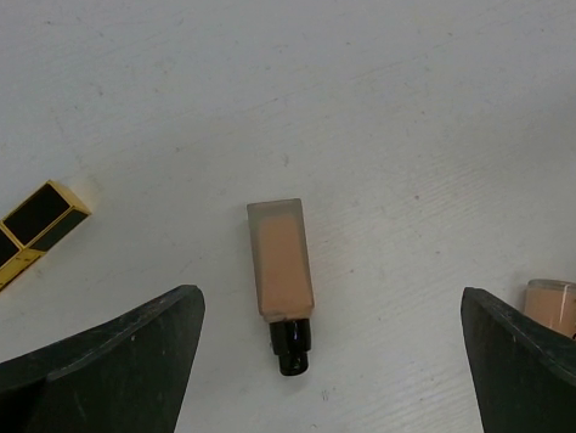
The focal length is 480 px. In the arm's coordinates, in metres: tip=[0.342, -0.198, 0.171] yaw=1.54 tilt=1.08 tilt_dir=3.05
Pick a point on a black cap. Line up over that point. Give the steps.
Black cap: at (289, 336)
Going straight down, the gripper lands at: (316, 316)
Error right in the image: about -0.016 m
Error up in the image: about -0.012 m
Image right, in the arm's axes = (cos(yaw), sin(yaw)) = (cos(1.54), sin(1.54)) = (0.031, 1.000)
Image up, in the arm's axes = (-sin(yaw), cos(yaw)) = (-1.000, 0.031)
Move = error right * image right + error up * image up = -0.016 * (0.031, 1.000) + (-0.012) * (-1.000, 0.031) = (0.012, -0.016) m
Goal = tip + move = (0.342, -0.198) + (0.012, -0.016) = (0.354, -0.214) m
Distance to move = sqrt(0.012^2 + (-0.016)^2) = 0.02000 m
Lined up before the move (within 0.02 m)? 0.02000 >= 0.02, so no
